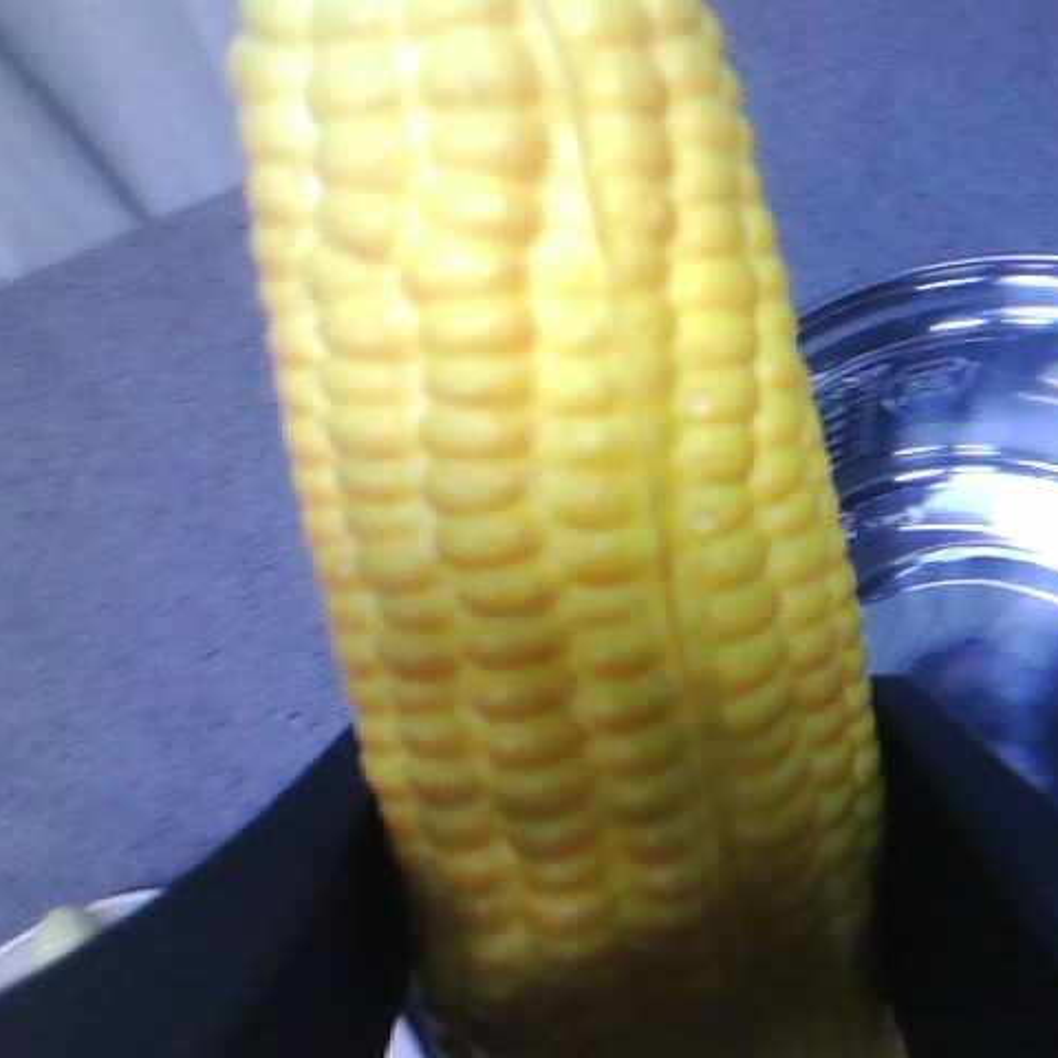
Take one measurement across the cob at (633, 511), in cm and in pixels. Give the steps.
Real size ≈ 4.3 cm
Endpoints: (320, 579), (827, 470)
Apparent size = sqrt((827 - 320)^2 + (579 - 470)^2) = 519 px
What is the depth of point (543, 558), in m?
0.079
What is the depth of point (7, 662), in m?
0.430
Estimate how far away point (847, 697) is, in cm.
9.6
